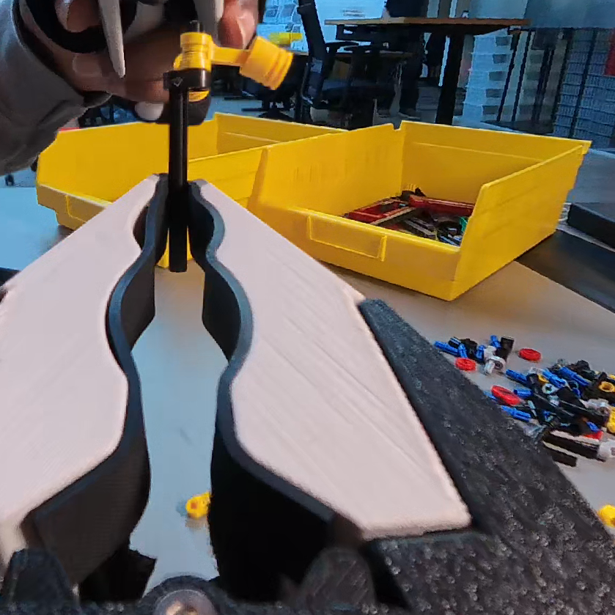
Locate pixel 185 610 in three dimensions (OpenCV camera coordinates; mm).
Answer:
(-11, 26, 54)

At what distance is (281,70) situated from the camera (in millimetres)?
177

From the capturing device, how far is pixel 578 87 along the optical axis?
5.376 m

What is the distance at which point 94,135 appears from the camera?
62.6 cm

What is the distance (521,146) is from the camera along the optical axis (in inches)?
27.96

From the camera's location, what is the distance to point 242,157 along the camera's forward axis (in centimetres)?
55.6

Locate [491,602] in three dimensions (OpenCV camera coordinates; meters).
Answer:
(0.016, 0.028, 0.066)

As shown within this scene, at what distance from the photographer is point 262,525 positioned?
7.6 centimetres

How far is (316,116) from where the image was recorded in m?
4.613

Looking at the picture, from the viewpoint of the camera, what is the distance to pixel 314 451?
0.076 meters

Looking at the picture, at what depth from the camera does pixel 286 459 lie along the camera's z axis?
7.4cm
